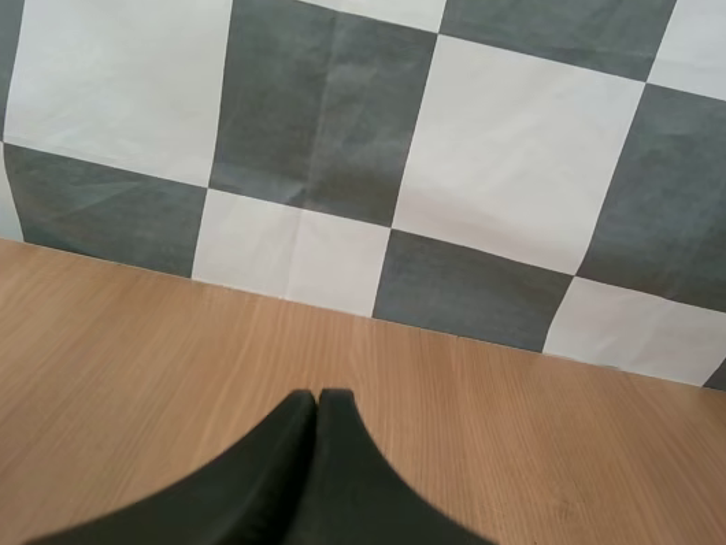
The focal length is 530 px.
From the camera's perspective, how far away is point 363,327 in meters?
0.445

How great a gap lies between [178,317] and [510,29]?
0.326m

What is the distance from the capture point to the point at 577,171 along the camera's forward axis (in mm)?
404

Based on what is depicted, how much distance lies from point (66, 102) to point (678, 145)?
18.61 inches

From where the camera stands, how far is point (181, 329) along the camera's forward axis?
0.392 meters

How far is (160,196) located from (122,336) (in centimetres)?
12.8

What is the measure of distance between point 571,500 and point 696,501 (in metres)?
0.096

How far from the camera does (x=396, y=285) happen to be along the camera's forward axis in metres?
0.458

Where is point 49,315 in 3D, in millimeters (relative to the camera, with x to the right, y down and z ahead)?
(-217, 30, 374)

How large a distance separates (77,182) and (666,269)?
485mm

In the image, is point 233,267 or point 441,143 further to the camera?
point 233,267

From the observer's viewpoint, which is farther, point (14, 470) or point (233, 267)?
point (233, 267)

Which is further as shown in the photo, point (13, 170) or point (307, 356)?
point (13, 170)

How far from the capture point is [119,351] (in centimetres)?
35.7

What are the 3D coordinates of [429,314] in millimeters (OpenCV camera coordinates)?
(58, 36, 463)

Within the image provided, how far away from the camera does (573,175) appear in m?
0.406

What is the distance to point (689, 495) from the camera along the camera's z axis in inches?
13.80

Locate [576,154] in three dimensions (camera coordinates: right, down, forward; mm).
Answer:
(164, -91, 400)

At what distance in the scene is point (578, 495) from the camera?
1.088ft

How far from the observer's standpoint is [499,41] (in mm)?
385

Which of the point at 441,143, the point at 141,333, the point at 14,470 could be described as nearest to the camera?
the point at 14,470

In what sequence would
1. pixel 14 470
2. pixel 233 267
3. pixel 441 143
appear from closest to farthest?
1. pixel 14 470
2. pixel 441 143
3. pixel 233 267

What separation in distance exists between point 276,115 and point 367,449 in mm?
375
